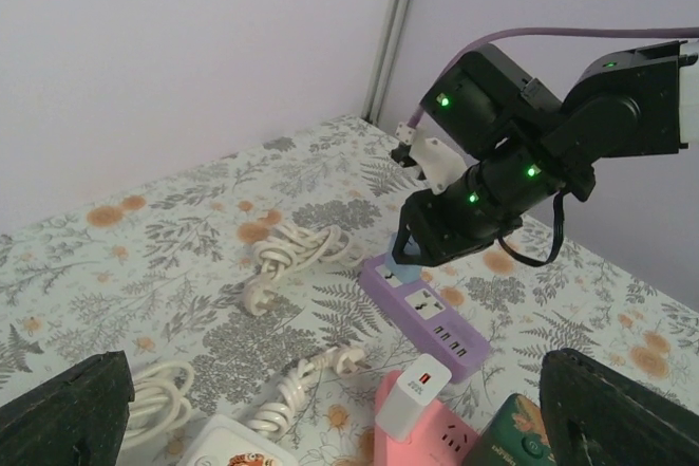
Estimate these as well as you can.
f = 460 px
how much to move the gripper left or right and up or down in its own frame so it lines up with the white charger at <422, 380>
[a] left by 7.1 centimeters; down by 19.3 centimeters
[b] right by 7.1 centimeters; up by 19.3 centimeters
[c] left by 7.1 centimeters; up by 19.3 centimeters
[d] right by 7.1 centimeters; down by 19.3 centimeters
[d] right by 7.1 centimeters; down by 19.3 centimeters

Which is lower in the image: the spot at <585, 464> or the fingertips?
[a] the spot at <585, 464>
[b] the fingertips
[a] the spot at <585, 464>

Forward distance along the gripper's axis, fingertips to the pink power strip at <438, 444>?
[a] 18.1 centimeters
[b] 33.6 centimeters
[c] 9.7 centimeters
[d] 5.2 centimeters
[a] 18.1 centimeters

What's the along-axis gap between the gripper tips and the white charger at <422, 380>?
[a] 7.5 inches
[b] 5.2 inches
[a] 7.5 inches

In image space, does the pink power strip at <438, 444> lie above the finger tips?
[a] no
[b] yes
[a] no

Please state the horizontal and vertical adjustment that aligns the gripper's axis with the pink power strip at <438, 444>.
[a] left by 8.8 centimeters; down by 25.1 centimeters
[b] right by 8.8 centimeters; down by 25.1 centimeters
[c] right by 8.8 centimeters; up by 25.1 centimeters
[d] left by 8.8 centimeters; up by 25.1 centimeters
[b] right by 8.8 centimeters; down by 25.1 centimeters

